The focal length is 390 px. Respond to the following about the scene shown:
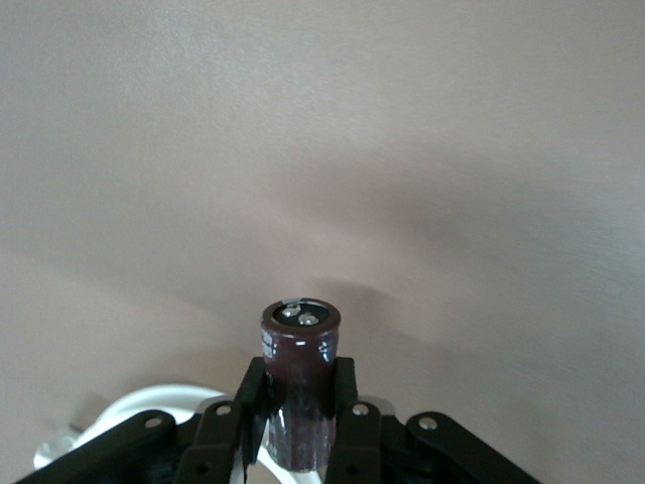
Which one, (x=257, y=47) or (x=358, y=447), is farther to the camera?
(x=257, y=47)

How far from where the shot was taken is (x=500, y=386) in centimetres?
20.2

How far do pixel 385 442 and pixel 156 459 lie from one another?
63 mm

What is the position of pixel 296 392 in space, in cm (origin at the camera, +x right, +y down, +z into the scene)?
(-1.0, 5.3, 14.1)

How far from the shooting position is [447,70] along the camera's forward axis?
0.170 m

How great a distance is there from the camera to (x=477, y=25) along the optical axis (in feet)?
0.540

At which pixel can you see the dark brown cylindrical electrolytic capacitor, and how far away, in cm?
(300, 348), 13.6 cm

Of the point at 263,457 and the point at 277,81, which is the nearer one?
the point at 277,81

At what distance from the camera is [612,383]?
0.634 feet

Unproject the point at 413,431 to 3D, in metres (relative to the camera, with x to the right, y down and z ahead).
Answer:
(0.024, 0.051, 0.107)

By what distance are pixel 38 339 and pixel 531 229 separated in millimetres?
287

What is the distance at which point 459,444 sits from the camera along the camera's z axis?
100mm

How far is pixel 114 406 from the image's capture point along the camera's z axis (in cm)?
22.6

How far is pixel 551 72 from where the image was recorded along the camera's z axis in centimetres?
16.5

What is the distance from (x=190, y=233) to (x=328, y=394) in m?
0.113

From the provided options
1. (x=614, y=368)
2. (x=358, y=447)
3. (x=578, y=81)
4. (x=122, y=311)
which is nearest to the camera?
(x=358, y=447)

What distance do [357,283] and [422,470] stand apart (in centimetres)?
10.5

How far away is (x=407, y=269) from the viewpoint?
0.195 m
